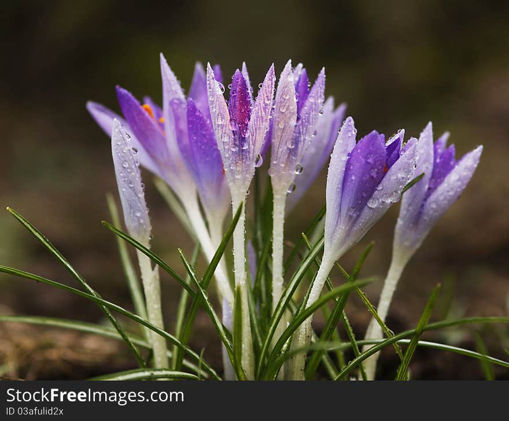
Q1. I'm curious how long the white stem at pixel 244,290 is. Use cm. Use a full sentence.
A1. In real life, the white stem at pixel 244,290 is about 5.2 centimeters long.

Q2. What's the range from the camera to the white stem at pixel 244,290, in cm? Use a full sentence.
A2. The estimated depth of the white stem at pixel 244,290 from the camera is 24.2 centimeters.

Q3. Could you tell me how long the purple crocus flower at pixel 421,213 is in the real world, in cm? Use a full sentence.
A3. Along its longest axis, the purple crocus flower at pixel 421,213 measures 7.7 centimeters.

